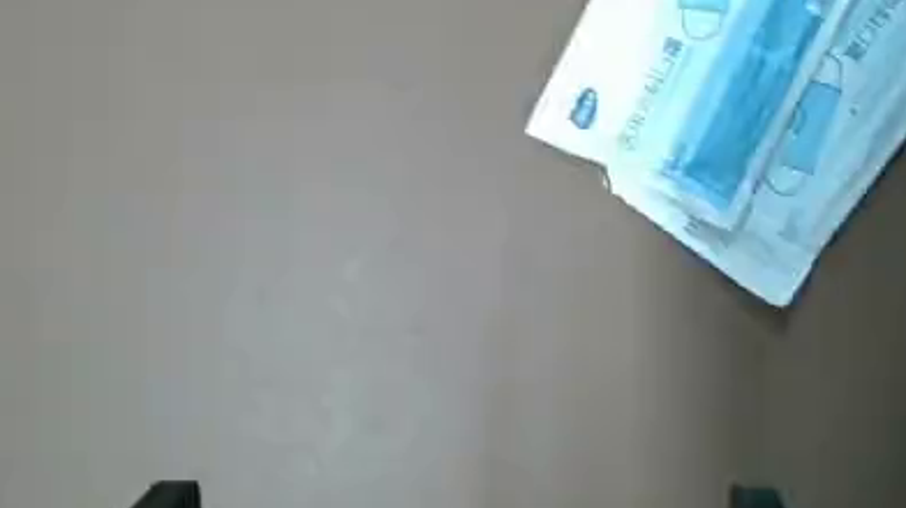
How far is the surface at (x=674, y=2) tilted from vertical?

76°.

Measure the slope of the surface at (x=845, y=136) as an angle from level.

9°.

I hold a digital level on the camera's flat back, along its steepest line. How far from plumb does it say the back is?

80°.

